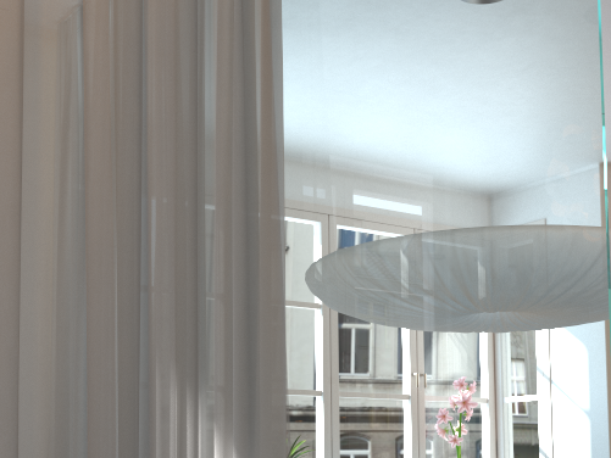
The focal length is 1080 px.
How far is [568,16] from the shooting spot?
2.44 metres

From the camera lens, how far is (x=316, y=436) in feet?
9.87

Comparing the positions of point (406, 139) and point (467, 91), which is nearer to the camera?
point (467, 91)

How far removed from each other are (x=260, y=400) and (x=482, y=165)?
1.09 m

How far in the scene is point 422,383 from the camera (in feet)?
8.75

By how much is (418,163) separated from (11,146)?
1.46 metres

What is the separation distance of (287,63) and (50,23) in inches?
69.6

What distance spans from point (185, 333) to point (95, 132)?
1.05 feet

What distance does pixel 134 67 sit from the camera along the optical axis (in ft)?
5.42

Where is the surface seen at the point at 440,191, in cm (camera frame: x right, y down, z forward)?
(34, -9, 271)

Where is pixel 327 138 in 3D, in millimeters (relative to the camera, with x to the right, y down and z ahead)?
(63, -255, 3147)

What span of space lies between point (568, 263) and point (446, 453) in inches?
22.3

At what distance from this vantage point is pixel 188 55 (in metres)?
1.72

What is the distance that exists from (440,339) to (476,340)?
0.41 feet

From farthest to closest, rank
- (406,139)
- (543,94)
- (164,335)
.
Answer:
(406,139) → (543,94) → (164,335)

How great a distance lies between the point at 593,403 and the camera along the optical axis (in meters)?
2.22

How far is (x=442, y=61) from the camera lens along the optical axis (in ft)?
9.09

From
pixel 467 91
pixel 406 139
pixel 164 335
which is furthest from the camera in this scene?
pixel 406 139

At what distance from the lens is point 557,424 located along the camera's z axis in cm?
229

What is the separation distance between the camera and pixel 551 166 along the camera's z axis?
2415mm

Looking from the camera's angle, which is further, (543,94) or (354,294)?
(354,294)

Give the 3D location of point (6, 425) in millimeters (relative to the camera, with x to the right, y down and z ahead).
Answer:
(-399, 261, 1419)
